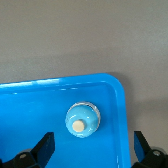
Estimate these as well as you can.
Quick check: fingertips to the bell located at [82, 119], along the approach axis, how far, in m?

0.063 m

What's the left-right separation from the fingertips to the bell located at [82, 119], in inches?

0.9 in left

